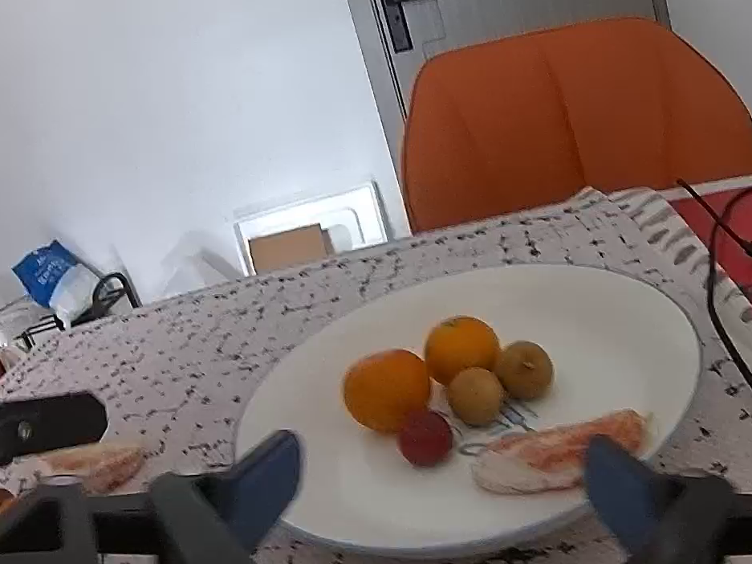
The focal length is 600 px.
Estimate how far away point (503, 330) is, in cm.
31.6
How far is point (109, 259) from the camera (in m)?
1.834
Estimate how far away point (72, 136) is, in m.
1.657
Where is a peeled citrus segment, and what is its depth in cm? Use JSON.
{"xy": [563, 447], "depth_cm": 20.8}
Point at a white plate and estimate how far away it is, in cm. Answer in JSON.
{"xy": [623, 331], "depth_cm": 27.2}
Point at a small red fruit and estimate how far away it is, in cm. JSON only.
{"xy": [424, 437], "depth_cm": 24.3}
